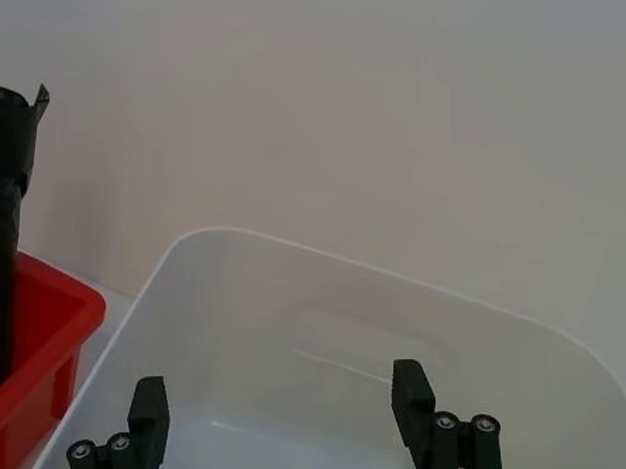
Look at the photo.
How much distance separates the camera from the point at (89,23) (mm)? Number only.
305

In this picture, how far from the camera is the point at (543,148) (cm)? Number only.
28.3

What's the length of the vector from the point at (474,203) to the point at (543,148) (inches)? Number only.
1.7

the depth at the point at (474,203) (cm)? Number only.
30.5

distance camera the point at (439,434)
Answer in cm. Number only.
13.9

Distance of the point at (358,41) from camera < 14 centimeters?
no

